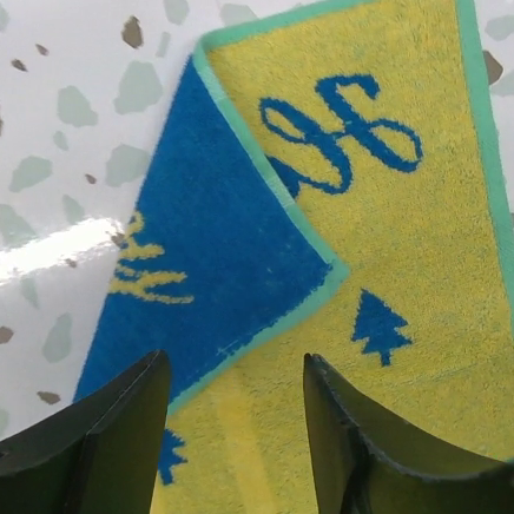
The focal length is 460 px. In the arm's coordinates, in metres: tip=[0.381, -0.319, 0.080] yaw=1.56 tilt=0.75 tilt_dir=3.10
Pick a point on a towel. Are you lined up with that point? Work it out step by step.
Towel: pixel (361, 100)
Where the gripper would land if lowered vertically: (235, 328)
Gap right in the picture ≈ 0.055 m
Gap up in the picture ≈ 0.101 m
Picture right, in the arm's axes = (cos(yaw), sin(yaw)) = (cos(1.56), sin(1.56)) = (0.011, 1.000)
Picture up, in the arm's axes = (-sin(yaw), cos(yaw)) = (-1.000, 0.011)
Move = gap right × picture right + gap up × picture up = 0.055 × (0.011, 1.000) + 0.101 × (-1.000, 0.011) = (-0.100, 0.056) m
Target = tip + move = (0.381, -0.319) + (-0.100, 0.056) = (0.281, -0.263) m
Distance to move = √((-0.100)² + 0.056²) = 0.115 m
Lined up (within 0.02 m)? 0.115 ≥ 0.02, so no
